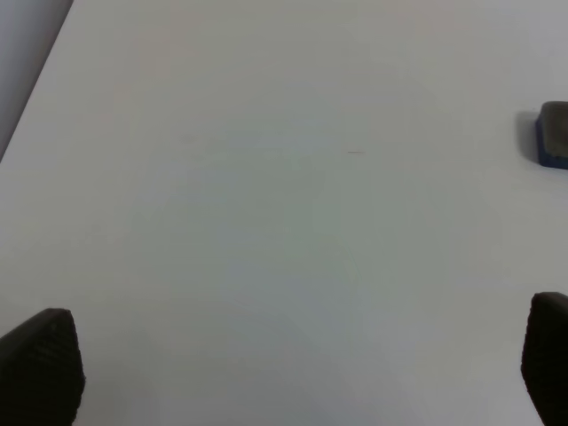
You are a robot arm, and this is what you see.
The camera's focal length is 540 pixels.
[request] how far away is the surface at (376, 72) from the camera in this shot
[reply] 49.6 centimetres
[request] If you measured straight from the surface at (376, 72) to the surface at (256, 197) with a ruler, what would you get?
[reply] 17.3 centimetres
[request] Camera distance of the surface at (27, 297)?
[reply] 38.0 centimetres
